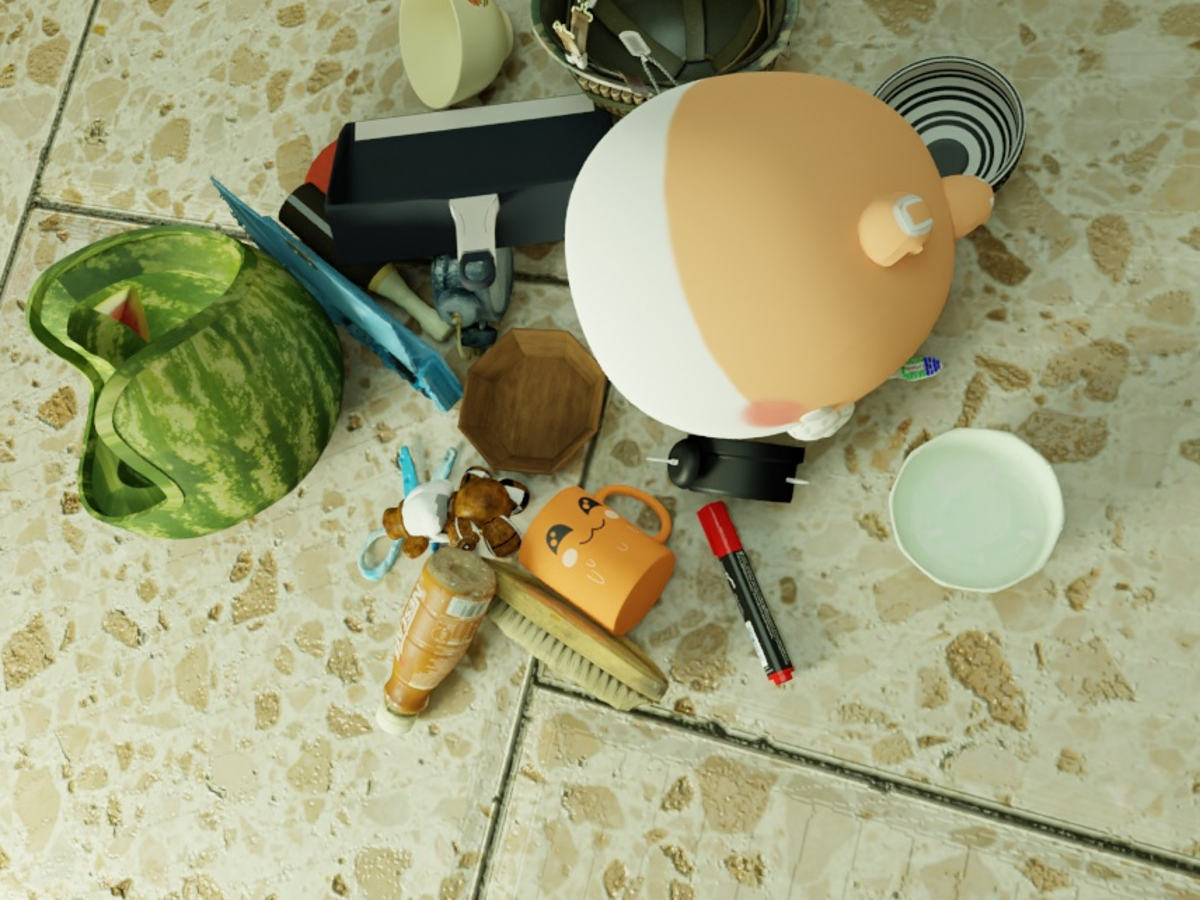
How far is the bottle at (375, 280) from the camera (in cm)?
113.6
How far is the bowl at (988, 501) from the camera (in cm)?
92.1
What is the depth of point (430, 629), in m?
0.991
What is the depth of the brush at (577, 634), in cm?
100.7
